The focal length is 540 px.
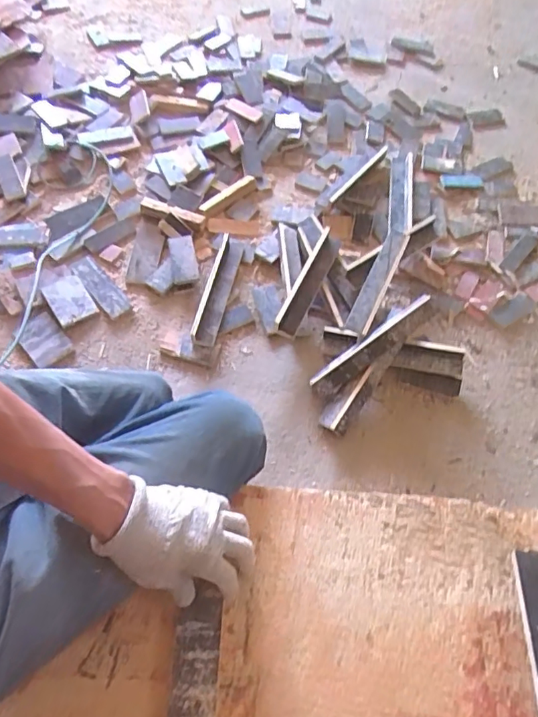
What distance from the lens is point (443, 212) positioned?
181.2 cm

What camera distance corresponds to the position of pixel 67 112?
2018 mm

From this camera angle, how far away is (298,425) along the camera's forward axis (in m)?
1.42

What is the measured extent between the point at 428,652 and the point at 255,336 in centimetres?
108.8

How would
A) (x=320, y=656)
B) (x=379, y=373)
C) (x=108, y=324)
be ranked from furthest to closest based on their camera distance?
(x=108, y=324) > (x=379, y=373) > (x=320, y=656)

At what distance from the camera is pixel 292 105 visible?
6.445 feet

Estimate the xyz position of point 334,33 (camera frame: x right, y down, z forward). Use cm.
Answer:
(26.5, -130.7, 215.4)

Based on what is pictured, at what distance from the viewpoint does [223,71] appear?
208.4cm

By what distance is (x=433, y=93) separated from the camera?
2089 millimetres

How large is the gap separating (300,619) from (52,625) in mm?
247

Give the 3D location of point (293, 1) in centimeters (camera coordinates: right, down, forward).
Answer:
(10.6, -155.0, 232.5)

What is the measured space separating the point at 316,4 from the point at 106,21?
0.92 metres

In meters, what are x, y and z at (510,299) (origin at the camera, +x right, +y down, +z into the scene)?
(0.721, -0.175, 1.600)

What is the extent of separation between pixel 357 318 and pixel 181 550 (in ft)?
3.45

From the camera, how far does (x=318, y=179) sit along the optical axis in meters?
1.88

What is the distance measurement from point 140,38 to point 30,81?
513 millimetres

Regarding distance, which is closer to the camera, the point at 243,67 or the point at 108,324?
the point at 108,324

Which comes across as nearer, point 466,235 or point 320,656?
point 320,656

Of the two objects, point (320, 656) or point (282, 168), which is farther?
point (282, 168)

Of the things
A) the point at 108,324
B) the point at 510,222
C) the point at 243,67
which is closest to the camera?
the point at 108,324

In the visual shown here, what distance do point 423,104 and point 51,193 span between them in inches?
57.48

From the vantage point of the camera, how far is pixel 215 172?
1.90m

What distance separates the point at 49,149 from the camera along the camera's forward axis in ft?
6.26
